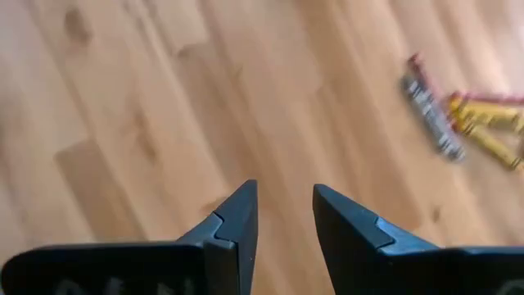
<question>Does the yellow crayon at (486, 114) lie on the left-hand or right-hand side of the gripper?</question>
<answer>I'd say right.</answer>
